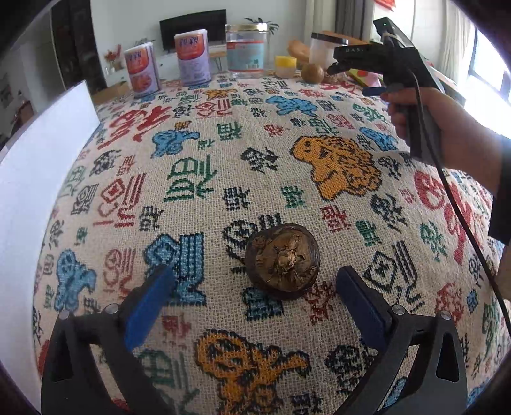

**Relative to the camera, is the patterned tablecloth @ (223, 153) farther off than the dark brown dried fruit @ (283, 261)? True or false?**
true

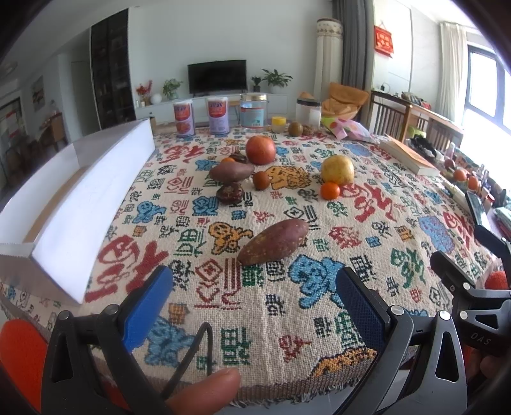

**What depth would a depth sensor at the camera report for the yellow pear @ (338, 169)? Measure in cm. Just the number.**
30.7

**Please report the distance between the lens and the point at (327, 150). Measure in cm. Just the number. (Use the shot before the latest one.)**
18.4

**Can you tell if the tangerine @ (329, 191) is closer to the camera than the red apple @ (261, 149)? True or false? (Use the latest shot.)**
true

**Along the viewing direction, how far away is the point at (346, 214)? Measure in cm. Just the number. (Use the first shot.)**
13.7

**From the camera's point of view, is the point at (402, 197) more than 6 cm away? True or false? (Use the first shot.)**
true

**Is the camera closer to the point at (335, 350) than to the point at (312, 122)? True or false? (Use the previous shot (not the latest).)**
true

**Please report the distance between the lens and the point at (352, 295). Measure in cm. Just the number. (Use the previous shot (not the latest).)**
8.4

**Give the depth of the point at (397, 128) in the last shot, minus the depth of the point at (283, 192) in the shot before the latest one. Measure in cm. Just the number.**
139.4

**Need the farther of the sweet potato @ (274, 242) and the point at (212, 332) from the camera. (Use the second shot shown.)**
sweet potato @ (274, 242)

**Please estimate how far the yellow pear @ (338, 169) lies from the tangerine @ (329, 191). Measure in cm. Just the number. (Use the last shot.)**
4.1

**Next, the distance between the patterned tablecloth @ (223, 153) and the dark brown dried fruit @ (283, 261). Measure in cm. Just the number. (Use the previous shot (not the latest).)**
12.9

